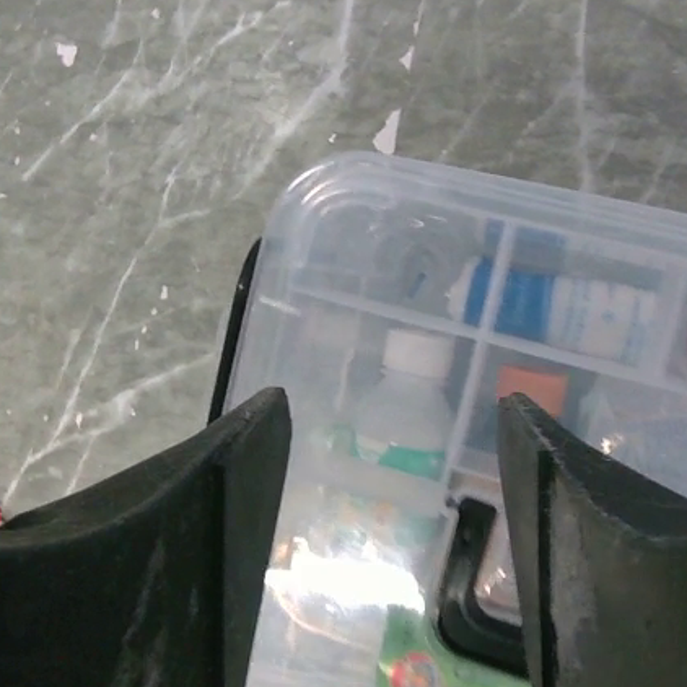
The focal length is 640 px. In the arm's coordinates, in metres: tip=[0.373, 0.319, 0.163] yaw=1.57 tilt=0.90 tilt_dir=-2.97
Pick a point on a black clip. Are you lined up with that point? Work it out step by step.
Black clip: at (461, 588)
Spot straight below the gripper: (423, 389)
Error right in the image ≈ 0.012 m
Error up in the image ≈ -0.049 m
Image right, in the arm's axes = (cos(yaw), sin(yaw)) = (cos(1.57), sin(1.57)) = (0.001, 1.000)
Image up, in the arm's axes = (-sin(yaw), cos(yaw)) = (-1.000, 0.001)
Move = error right × image right + error up × image up = 0.012 × (0.001, 1.000) + (-0.049) × (-1.000, 0.001) = (0.049, 0.012) m
New position = tip + move = (0.373, 0.319) + (0.049, 0.012) = (0.422, 0.331) m
Distance to move = √(0.049² + 0.012²) = 0.050 m
Lined up (within 0.02 m)? 0.050 ≥ 0.02, so no
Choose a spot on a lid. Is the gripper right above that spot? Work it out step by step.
Lid: at (601, 315)
Spot straight below the gripper: (423, 389)
Error right in the image ≈ 0.046 m
Error up in the image ≈ 0.020 m
Image right, in the arm's axes = (cos(yaw), sin(yaw)) = (cos(1.57), sin(1.57)) = (0.001, 1.000)
Image up, in the arm's axes = (-sin(yaw), cos(yaw)) = (-1.000, 0.001)
Move = error right × image right + error up × image up = 0.046 × (0.001, 1.000) + 0.020 × (-1.000, 0.001) = (-0.020, 0.046) m
New position = tip + move = (0.373, 0.319) + (-0.020, 0.046) = (0.353, 0.365) m
Distance to move = √((-0.020)² + 0.046²) = 0.050 m
Lined up (within 0.02 m)? 0.050 ≥ 0.02, so no
